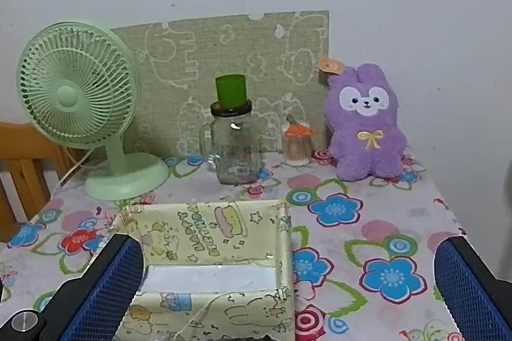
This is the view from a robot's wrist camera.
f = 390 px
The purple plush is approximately 11.9 cm in width.
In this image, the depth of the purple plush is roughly 65.1 cm.
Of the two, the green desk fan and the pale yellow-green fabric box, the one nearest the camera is the pale yellow-green fabric box.
